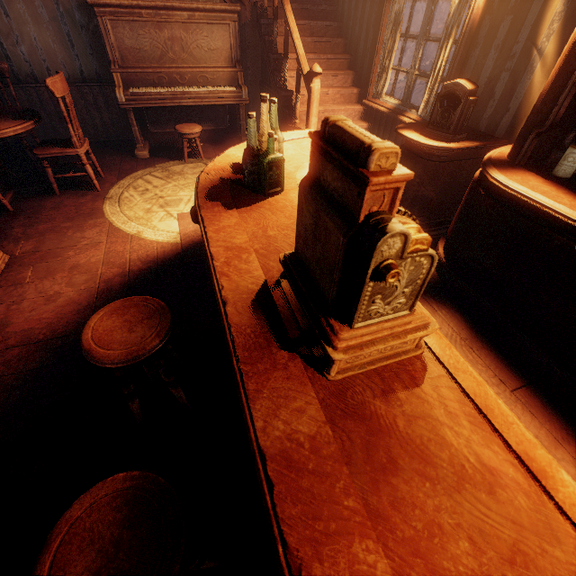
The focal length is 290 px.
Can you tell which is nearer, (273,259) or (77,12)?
(273,259)

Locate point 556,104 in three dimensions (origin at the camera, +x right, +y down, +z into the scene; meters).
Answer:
(1.87, -1.28, 2.01)

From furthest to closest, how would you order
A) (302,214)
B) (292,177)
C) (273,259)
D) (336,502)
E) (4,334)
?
(4,334)
(292,177)
(273,259)
(302,214)
(336,502)

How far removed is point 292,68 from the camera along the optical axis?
4.55 meters

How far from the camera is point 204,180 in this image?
186cm

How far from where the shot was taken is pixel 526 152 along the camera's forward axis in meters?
2.25

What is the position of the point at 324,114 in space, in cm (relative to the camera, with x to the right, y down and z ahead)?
(56, -266, 442)

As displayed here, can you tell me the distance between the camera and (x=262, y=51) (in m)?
5.00

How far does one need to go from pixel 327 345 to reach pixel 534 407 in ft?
6.26

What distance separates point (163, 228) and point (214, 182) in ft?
5.31

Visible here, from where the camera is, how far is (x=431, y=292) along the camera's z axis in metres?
2.62

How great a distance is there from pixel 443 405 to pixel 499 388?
4.99ft

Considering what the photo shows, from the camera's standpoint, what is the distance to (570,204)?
183cm

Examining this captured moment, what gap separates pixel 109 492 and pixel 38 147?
166 inches

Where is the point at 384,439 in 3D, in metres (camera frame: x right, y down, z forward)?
(0.26, 0.41, 0.77)

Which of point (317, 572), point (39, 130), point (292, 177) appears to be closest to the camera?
point (317, 572)

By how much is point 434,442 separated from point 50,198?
4669 millimetres

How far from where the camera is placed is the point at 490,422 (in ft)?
2.64

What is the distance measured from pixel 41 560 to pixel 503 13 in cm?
448

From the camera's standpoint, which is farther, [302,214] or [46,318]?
[46,318]

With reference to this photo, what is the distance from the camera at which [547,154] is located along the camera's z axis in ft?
7.96

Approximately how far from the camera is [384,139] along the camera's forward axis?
4.32 metres

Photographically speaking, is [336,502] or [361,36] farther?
[361,36]
